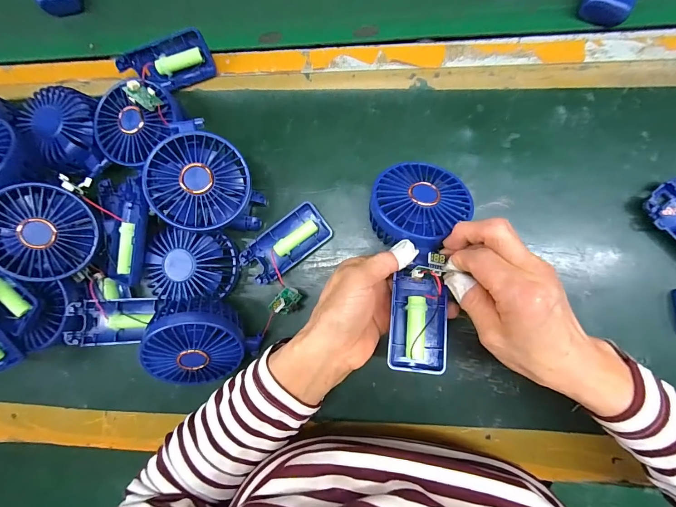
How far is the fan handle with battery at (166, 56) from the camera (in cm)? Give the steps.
Edges: (118, 70), (203, 38)
True size: about 9.5 cm
Apparent size = sqrt((203 - 118)^2 + (70 - 38)^2) = 91 px
Focal length: about 330 px
Distance = focal length * true size / apparent size = 330 * 9.5 / 91 = 34.5 cm
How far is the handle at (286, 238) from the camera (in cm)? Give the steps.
Edges: (241, 265), (316, 208)
True size: about 9.7 cm
Apparent size = sqrt((316 - 241)^2 + (265 - 208)^2) = 94 px
Distance = focal length * true size / apparent size = 330 * 9.7 / 94 = 34.1 cm
